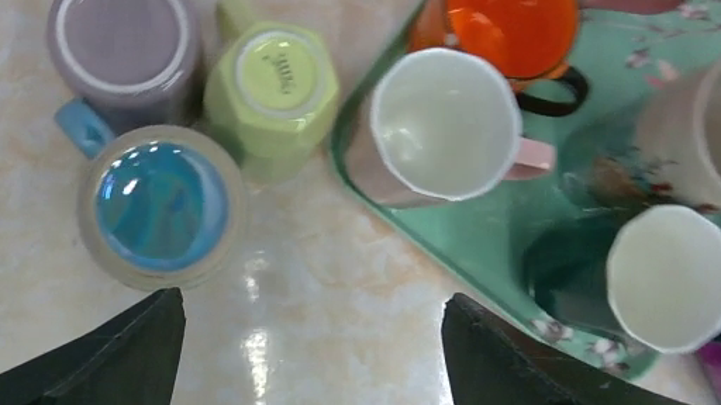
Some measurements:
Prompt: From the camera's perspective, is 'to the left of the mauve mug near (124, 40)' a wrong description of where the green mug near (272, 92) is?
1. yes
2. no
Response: 1.

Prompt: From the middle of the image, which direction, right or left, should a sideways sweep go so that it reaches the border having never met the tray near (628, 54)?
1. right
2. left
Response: 2.

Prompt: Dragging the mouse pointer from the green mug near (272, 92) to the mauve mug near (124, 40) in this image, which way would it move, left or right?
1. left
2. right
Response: 1.

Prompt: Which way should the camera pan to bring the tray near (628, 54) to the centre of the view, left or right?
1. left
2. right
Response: 2.

